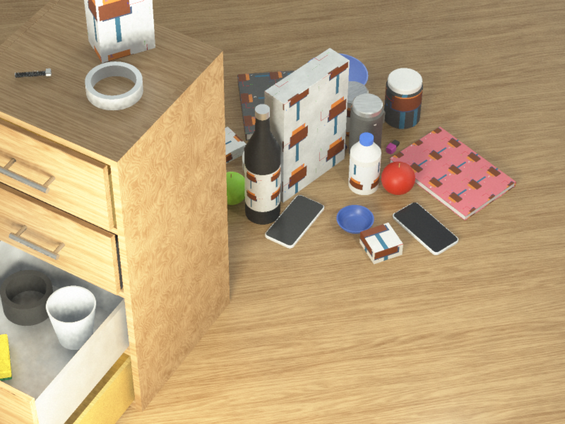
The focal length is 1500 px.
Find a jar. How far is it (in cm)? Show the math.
Location: (403, 98)
Endpoints: (401, 128), (405, 68)
Apparent size = √((405 − 401)² + (128 − 68)²) = 60 px
Physical size ≈ 13.9 cm
Depth = focal length × physical size / apparent size = 1500 × 13.9 / 60 = 347.5 cm
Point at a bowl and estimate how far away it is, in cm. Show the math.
Location: (354, 218)
Endpoints: (339, 226), (370, 211)
Apparent size = √((370 − 339)² + (226 − 211)²) = 34 px
Physical size ≈ 7.4 cm
Depth = focal length × physical size / apparent size = 1500 × 7.4 / 34 = 326.5 cm
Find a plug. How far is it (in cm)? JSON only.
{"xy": [392, 147], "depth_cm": 337.2}
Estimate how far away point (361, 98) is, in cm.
328.2
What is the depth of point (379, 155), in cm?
323.4
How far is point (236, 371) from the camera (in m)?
2.956
